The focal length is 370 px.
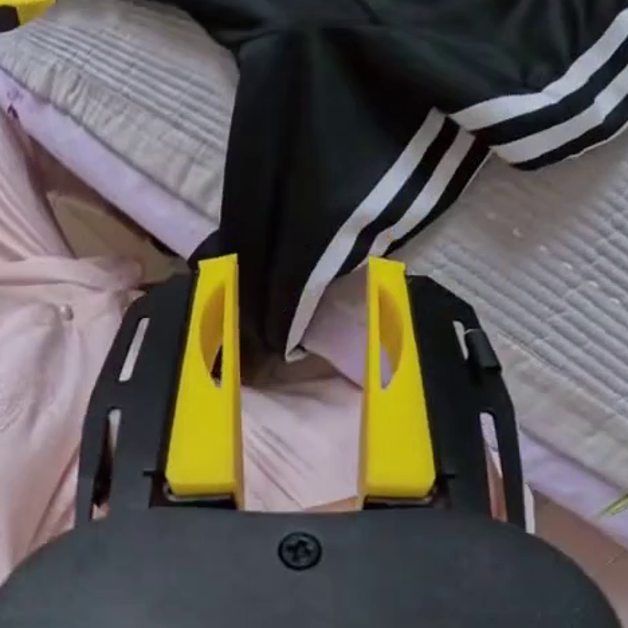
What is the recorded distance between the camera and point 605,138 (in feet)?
0.486

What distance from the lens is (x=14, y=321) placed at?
0.278 meters

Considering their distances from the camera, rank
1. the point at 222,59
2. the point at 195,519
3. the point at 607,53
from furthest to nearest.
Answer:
1. the point at 222,59
2. the point at 607,53
3. the point at 195,519

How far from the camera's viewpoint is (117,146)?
262 mm

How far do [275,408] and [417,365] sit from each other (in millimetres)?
210

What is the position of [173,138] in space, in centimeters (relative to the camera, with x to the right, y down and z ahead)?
(-10.2, -12.4, 24.0)

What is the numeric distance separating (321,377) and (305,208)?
0.447ft

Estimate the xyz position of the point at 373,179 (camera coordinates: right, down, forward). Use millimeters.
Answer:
(32, -70, 188)

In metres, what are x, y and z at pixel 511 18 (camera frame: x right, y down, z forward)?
(0.111, -0.157, 0.147)

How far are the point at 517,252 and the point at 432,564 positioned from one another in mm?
177

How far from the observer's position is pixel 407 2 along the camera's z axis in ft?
0.537

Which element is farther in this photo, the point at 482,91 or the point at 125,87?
the point at 125,87

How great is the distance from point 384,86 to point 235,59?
0.109 metres

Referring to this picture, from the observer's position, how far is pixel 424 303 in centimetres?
9.7

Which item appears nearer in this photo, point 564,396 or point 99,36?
point 564,396

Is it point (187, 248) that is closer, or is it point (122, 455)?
point (122, 455)

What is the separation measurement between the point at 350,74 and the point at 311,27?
0.038 m

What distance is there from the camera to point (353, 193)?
19.1 centimetres

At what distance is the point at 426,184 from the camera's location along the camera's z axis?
0.605 ft

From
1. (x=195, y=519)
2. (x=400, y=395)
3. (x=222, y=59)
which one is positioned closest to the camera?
(x=195, y=519)

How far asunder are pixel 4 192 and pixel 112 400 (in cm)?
48.9

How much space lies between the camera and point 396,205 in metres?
0.189

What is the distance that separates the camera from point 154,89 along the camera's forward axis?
0.780ft
